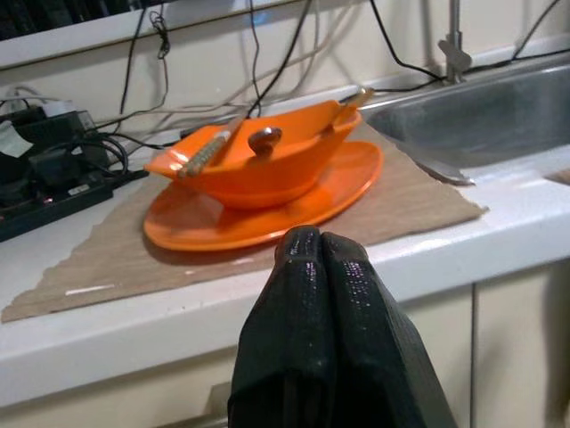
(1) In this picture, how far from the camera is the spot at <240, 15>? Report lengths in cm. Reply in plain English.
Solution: The spot at <240, 15> lies at roughly 63.6 centimetres from the camera.
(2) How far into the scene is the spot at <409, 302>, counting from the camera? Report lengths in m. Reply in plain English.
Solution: The depth of the spot at <409, 302> is 0.245 metres.
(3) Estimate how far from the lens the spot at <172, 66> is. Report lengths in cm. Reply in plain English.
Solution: The camera is separated from the spot at <172, 66> by 65.9 centimetres.
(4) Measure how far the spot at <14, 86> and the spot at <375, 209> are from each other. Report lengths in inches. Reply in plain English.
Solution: The spot at <14, 86> and the spot at <375, 209> sit about 28.3 inches from each other.
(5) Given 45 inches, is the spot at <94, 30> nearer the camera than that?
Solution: yes
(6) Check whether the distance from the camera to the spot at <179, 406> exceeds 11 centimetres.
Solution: yes
